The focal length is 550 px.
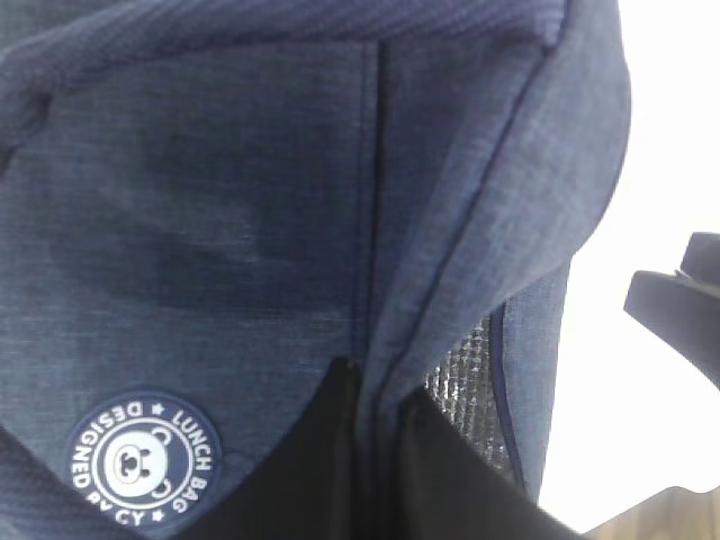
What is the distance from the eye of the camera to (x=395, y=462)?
8.0cm

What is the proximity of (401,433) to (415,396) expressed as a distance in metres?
0.01

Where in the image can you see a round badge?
(143, 460)

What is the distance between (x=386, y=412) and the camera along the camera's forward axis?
9.3cm

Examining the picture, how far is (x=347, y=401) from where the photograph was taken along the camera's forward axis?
0.10 m

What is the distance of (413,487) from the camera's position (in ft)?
0.23

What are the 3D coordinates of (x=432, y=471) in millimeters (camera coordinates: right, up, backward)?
(10, -30, -76)

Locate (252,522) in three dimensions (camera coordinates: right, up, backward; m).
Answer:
(-0.012, -0.031, -0.064)

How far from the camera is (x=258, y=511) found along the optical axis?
0.07 metres

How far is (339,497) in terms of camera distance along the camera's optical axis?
0.07 meters

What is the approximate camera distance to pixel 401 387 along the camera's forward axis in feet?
0.33

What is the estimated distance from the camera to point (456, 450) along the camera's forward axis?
3.20 inches
